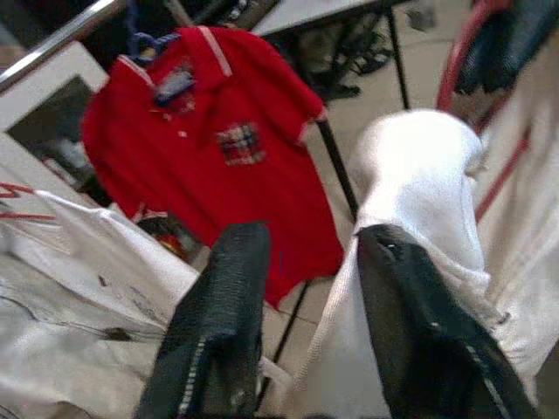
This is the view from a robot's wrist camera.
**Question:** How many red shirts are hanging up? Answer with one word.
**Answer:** One

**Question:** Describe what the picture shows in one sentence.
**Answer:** Two black gripper fingers hold a piece of white fabric near a hanging red short-sleeved shirt with a plaid pocket, with other pale clothes around it.

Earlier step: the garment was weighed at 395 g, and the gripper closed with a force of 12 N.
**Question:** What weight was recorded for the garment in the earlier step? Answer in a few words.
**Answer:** 395 g

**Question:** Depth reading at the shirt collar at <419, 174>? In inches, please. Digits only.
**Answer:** 4.3

